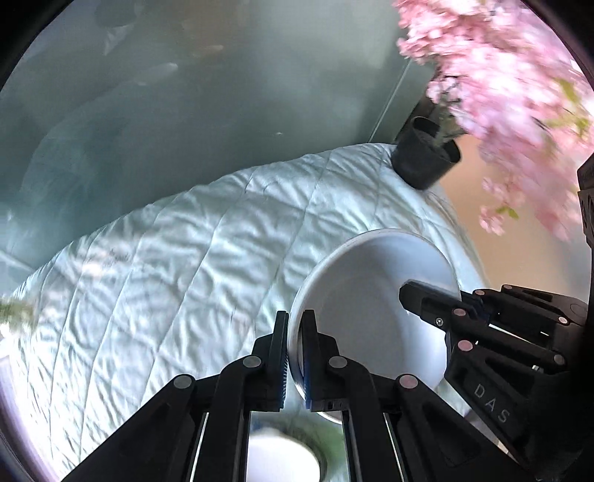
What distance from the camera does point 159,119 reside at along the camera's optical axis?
0.308 metres

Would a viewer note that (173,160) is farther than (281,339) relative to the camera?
Yes

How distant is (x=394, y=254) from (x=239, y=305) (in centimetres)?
23.1

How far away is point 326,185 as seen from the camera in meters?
0.366

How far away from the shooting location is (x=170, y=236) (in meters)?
0.303

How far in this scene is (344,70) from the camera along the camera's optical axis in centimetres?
33.7

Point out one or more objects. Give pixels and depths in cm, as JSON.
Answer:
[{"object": "quilted cloth", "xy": [167, 260], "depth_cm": 29.9}]

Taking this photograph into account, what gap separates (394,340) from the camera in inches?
5.43

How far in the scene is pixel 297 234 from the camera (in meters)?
0.340

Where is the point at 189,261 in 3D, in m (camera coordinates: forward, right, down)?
(0.305, -0.156, 0.006)

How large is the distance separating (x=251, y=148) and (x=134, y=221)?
0.303m

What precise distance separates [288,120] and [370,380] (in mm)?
510

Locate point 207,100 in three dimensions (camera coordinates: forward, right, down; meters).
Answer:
(0.321, -0.164, -0.287)

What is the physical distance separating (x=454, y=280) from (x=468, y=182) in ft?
1.480

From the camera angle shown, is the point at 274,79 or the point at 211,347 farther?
the point at 274,79

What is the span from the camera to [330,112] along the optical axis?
45.1 cm

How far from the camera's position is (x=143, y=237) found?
29.2cm

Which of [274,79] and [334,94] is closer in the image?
[274,79]
